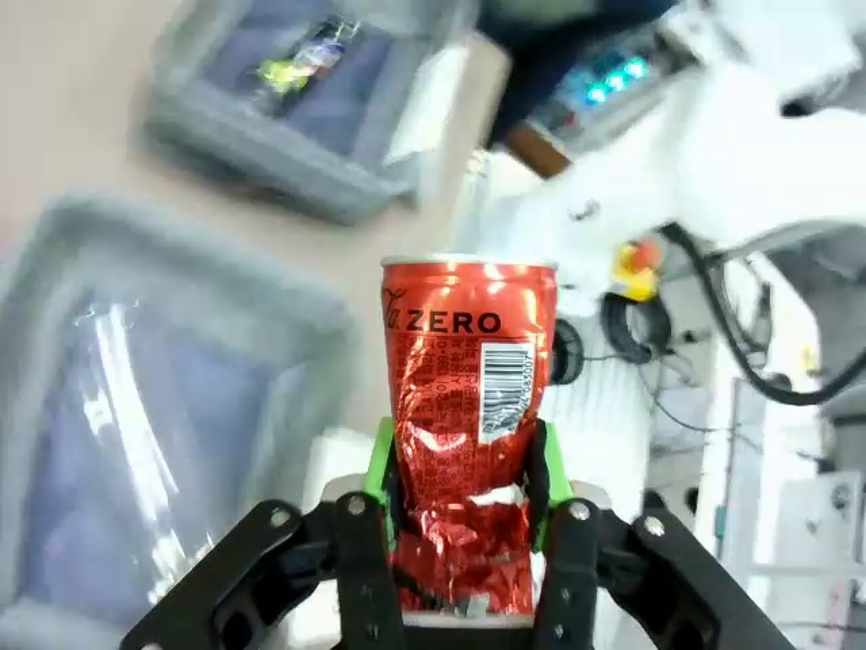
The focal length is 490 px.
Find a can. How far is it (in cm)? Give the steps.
Location: (470, 318)
Edge pixels: (390, 381), (547, 381)
Span in pixels = 547 − 390 = 157 px
Actual span ≈ 4.2 cm
Depth = focal length × actual span / span in pixels = 490 × 4.2 / 157 = 13.1 cm
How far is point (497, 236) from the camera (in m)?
0.626
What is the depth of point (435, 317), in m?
0.122
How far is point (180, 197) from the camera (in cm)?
34.4
